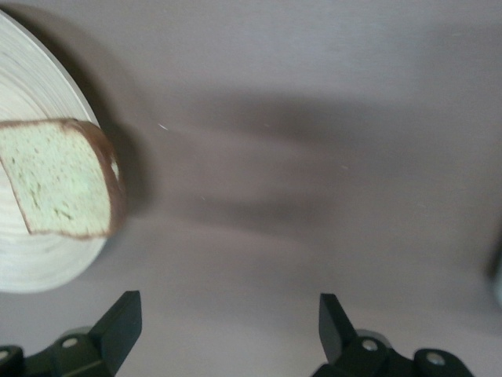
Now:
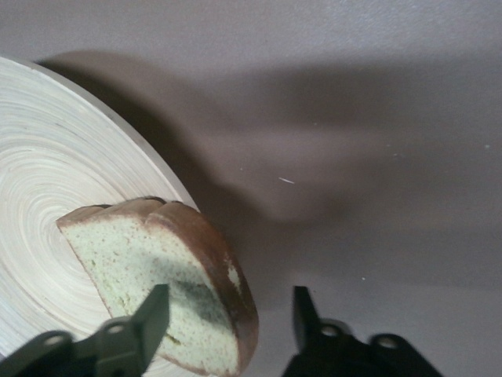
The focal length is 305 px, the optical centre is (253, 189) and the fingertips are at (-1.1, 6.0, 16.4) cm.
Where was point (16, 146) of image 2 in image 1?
out of view
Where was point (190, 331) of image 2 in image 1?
[82, 206]
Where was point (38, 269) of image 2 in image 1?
out of view
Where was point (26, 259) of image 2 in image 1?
out of view
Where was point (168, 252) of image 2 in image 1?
[76, 148]
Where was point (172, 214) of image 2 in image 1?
[83, 125]
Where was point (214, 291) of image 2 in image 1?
[101, 173]
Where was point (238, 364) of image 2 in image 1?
[110, 224]
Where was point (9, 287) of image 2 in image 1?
out of view
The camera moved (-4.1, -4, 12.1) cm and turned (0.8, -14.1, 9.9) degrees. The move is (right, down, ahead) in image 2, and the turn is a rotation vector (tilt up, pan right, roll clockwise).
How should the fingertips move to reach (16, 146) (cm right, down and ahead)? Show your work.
Match in image 1: out of view, so can't triangulate
Depth ≈ 21.1 cm
Right of the camera ≈ -16.6 cm
Down from the camera ≈ -3.0 cm
From the fingertips = (right, down, depth) - fingertips = (-16.6, -3.0, 21.1) - (-1.1, 6.0, 16.4) = (-15.5, -9.0, 4.7) cm
Between the fingers? no
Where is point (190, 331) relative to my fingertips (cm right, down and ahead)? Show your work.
Match in image 1: (82, 206)
Lens distortion: small
Without the rotation = (82, 206) rotated by (-0.8, 14.1, -9.9) degrees = (175, 229)
Disparity in y = 229 - 331 = -102 px
Pixels from centre = 229 - 189 = 40 px
Depth = (focal length * move down - pixels from centre * move ahead) / disparity = (305 * (-4) - 40 * 12.1) / (-102) = (-1220 - 484) / (-102) = -1704 / (-102) = 16.7 cm
Right of the camera = (x - centre x) * depth / focal length = (190 - 253) * 16.7 / 305 = -3.4 cm
Down from the camera = (y - centre y) * depth / focal length = (331 - 189) * 16.7 / 305 = 7.8 cm
From the fingertips = (right, down, depth) - fingertips = (-3.4, 7.8, 16.7) - (-1.1, 6.0, 16.4) = (-2.3, 1.8, 0.3) cm
Between the fingers? no
